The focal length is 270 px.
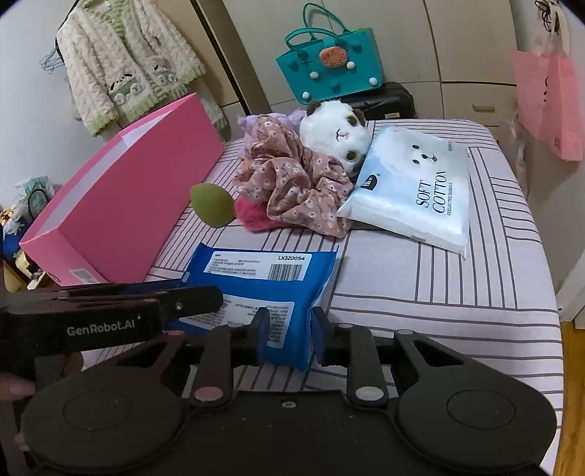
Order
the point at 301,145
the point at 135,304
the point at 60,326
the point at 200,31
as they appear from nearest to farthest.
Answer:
1. the point at 60,326
2. the point at 135,304
3. the point at 301,145
4. the point at 200,31

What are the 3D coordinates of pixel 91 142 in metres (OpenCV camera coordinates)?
(-1.153, -0.663, 1.194)

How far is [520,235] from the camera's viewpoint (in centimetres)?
14.7

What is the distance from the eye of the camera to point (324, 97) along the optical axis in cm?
78.2

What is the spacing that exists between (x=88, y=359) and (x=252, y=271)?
20.0 cm

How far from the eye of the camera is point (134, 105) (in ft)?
2.650

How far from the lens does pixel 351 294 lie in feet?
0.559

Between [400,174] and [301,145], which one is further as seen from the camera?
[301,145]

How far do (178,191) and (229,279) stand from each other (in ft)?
0.586

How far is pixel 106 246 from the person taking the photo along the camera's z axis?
21.9cm

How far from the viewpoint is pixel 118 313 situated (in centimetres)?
10.9

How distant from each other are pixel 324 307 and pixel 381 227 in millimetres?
68

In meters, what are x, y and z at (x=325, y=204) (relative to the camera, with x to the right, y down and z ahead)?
(0.027, -0.036, 0.192)

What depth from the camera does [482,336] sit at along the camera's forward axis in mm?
120

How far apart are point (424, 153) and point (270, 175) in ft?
0.450

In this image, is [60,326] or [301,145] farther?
[301,145]

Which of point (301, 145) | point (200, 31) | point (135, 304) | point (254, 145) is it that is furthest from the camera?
point (200, 31)

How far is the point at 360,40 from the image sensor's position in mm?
599

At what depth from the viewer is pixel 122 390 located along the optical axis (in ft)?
0.166

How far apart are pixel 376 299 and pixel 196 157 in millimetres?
303

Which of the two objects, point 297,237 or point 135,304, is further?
point 297,237

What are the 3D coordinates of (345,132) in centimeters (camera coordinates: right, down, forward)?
(4.8, -10.2, 20.7)

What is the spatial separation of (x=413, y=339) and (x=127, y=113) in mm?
1133
